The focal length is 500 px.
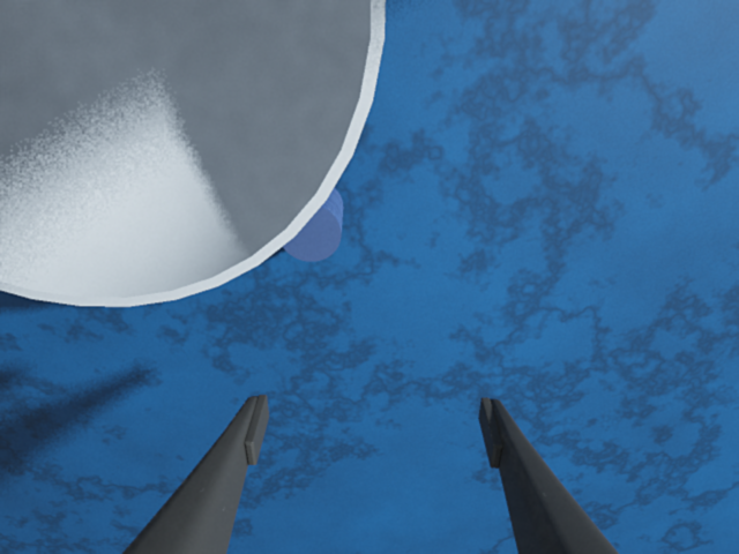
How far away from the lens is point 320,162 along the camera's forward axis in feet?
0.44

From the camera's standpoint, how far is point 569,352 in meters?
0.23

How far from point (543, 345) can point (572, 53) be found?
12.1cm

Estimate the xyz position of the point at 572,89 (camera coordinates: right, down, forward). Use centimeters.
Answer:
(6.9, -6.4, 17.0)

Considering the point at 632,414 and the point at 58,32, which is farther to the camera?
the point at 632,414

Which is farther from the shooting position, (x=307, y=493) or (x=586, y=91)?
(x=307, y=493)

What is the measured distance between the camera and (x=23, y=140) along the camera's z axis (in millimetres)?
161

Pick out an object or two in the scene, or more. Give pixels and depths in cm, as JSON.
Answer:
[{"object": "cylinder", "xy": [319, 232], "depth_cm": 16.8}]

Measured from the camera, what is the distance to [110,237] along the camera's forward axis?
0.523 ft

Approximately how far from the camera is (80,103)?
0.17m

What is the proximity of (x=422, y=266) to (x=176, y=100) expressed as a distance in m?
0.11

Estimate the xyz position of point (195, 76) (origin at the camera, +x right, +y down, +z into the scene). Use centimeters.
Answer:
(-5.6, -6.5, 16.2)

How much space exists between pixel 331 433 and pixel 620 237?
160mm

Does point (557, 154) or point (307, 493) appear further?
point (307, 493)

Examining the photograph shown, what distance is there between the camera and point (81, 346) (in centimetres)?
22.1

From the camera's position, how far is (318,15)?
0.451 ft

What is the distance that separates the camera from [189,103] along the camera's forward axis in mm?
166

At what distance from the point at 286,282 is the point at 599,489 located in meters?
0.21
